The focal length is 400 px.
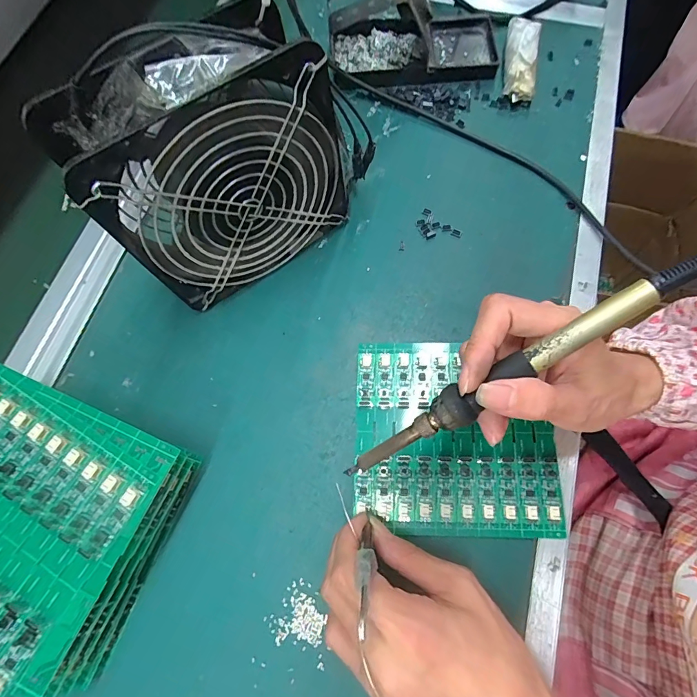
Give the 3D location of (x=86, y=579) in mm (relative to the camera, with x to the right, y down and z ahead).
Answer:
(-139, 124, 222)

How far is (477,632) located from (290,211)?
279 mm

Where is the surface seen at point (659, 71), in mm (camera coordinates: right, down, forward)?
(539, -478, 654)

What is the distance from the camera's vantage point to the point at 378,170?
36.1 centimetres

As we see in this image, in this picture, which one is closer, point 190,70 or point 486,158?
point 190,70

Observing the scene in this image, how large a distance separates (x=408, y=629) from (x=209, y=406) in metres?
0.200

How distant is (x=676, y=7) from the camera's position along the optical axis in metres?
0.611

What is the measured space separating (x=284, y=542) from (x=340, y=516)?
0.135ft

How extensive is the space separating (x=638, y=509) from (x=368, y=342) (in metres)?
0.289

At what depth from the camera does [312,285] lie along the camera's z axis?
327 millimetres

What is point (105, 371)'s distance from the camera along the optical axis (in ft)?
1.057

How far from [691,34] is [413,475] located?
85.0cm

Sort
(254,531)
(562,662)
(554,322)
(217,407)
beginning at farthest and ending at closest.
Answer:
(562,662) → (217,407) → (254,531) → (554,322)

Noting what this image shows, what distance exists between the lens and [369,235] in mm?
339

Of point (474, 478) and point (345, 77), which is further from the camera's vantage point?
point (345, 77)

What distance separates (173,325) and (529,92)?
38.0 cm

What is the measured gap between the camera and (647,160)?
2.450 feet

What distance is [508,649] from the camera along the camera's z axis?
18.7cm

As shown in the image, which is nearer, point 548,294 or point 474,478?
point 474,478

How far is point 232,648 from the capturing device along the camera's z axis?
250 millimetres

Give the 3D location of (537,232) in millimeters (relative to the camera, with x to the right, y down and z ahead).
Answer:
(163, -99, 331)

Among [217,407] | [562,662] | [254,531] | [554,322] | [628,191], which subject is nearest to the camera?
[554,322]

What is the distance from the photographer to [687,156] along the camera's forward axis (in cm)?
72.0
